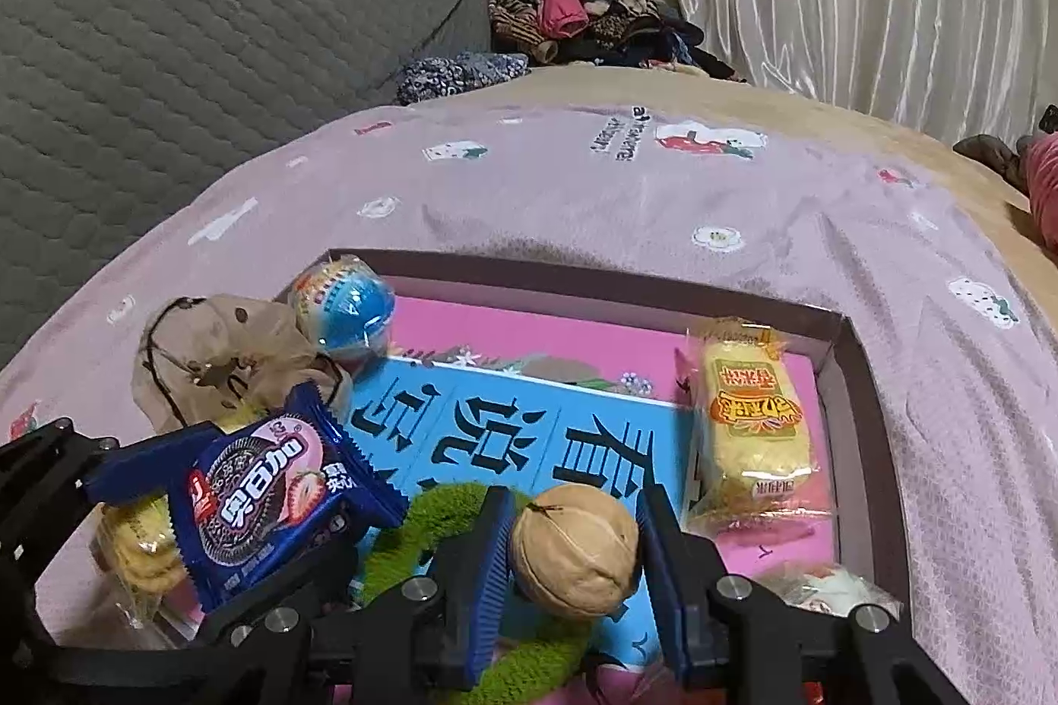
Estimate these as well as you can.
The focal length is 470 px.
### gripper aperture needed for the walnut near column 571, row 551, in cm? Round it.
3 cm

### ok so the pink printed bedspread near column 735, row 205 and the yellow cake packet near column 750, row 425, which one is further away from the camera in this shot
The pink printed bedspread

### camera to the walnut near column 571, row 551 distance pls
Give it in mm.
96 mm

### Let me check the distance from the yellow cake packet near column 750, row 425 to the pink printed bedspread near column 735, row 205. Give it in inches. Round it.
10 in

